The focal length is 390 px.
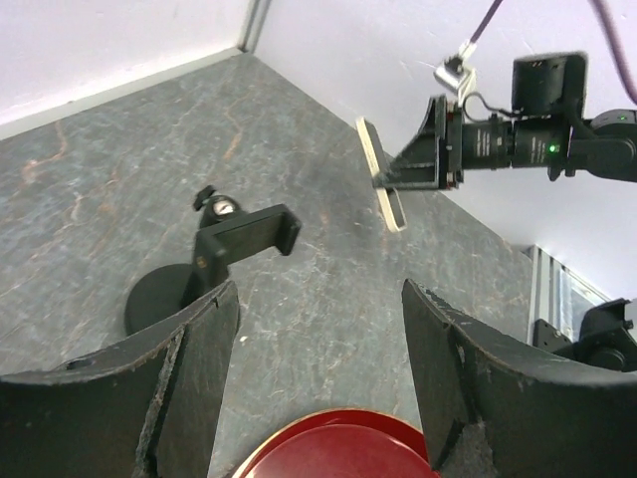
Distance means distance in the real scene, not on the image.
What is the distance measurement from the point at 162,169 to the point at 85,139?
0.316 ft

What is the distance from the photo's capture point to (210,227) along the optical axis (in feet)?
0.80

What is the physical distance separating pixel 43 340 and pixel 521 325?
2.093 ft

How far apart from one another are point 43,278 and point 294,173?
0.36 m

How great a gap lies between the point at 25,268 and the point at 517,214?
78.8 centimetres

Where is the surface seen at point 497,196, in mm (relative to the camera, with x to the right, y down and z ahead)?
(344, -87, 773)

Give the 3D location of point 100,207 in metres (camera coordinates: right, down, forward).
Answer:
(-0.251, -0.037, 0.433)

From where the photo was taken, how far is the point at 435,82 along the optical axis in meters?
0.70

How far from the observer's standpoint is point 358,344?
47.3cm

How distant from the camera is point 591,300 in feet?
2.51

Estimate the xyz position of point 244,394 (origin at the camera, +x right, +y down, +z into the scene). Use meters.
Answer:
(-0.078, 0.151, 0.380)

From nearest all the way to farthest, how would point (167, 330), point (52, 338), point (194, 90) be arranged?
1. point (167, 330)
2. point (52, 338)
3. point (194, 90)

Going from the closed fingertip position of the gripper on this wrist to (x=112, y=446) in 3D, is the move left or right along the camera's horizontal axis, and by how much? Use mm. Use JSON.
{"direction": "left", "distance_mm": 33}

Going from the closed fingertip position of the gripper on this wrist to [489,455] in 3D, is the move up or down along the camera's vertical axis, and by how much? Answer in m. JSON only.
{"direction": "down", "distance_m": 0.022}

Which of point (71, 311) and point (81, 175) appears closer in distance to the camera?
point (71, 311)

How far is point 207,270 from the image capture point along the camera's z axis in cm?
24.5

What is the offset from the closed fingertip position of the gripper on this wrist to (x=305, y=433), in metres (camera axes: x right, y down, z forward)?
(-0.017, 0.168, 0.225)

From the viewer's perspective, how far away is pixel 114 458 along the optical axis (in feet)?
0.22

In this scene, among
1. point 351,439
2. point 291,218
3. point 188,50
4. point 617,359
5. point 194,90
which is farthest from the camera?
point 188,50

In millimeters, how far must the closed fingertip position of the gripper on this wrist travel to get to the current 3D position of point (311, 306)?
333

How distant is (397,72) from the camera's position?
72.3 centimetres

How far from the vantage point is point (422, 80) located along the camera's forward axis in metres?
0.71

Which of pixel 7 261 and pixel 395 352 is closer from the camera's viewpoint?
pixel 7 261

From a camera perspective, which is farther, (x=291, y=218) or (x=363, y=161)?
(x=363, y=161)

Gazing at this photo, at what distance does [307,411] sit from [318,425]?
20mm

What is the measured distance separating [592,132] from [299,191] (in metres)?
0.37

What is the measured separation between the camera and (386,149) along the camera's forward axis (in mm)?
816
